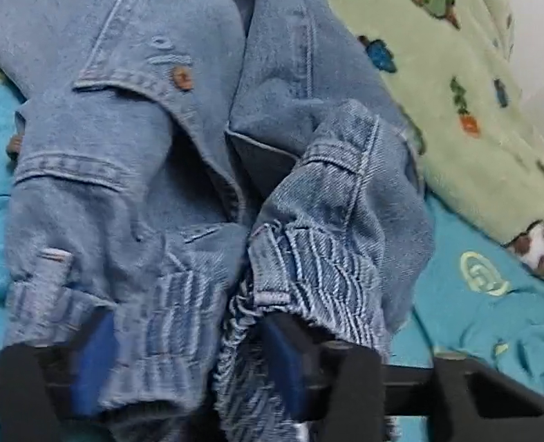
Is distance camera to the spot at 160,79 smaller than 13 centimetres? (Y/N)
N
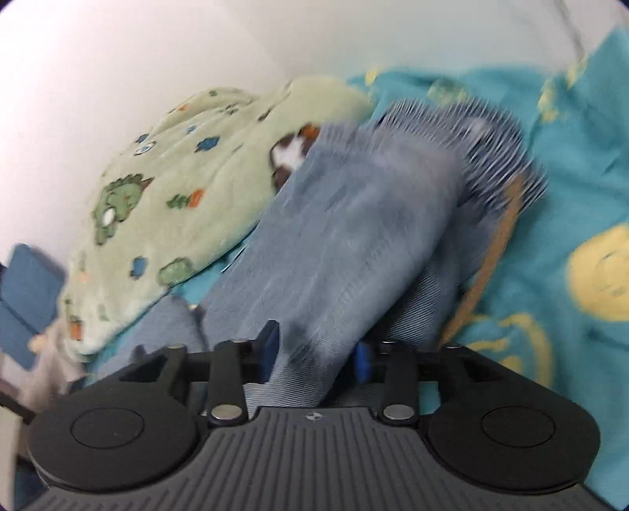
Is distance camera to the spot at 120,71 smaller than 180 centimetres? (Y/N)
Y
